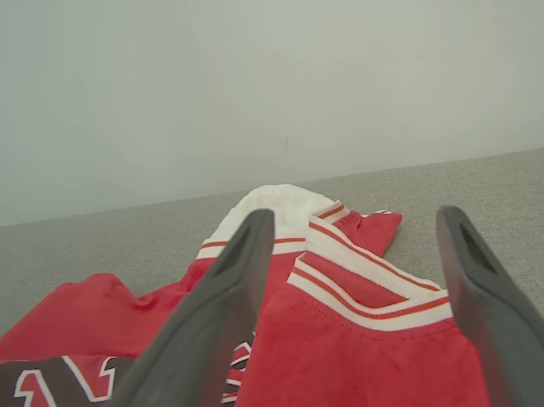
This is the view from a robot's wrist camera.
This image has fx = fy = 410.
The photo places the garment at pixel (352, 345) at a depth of 207 millimeters.
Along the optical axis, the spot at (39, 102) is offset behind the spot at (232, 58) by 98 millimeters.
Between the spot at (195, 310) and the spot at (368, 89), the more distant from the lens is the spot at (368, 89).
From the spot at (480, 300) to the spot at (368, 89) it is 513 millimeters.
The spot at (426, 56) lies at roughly 507 millimeters from the camera.
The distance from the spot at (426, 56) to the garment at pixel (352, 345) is 434 millimeters.
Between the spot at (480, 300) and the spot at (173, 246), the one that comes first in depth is the spot at (480, 300).
